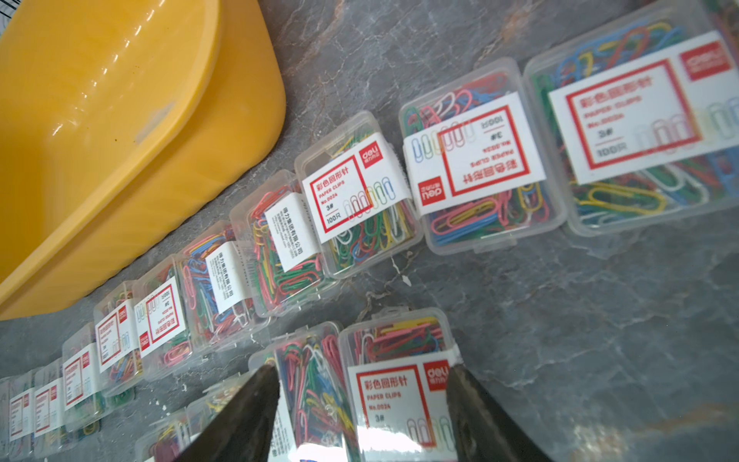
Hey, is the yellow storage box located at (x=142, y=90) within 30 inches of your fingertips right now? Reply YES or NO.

YES

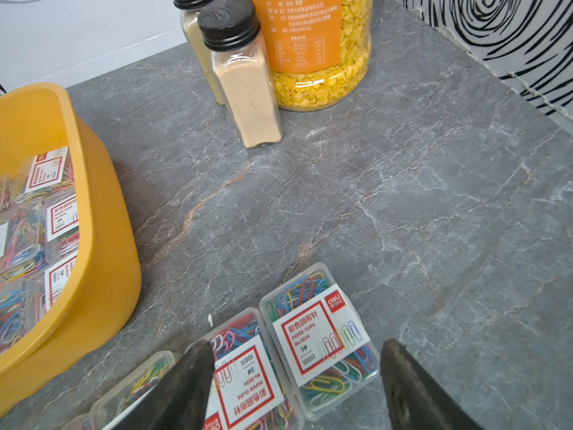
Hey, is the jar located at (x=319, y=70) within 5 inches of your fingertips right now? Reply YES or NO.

NO

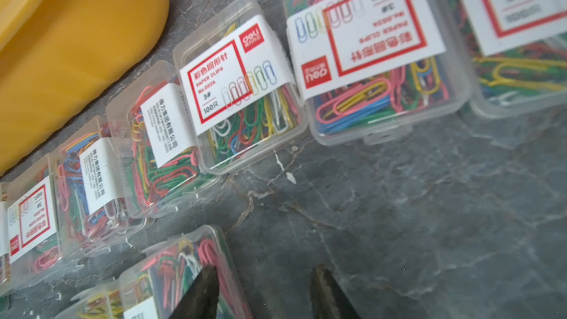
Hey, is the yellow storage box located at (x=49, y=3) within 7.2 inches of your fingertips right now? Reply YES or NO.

YES

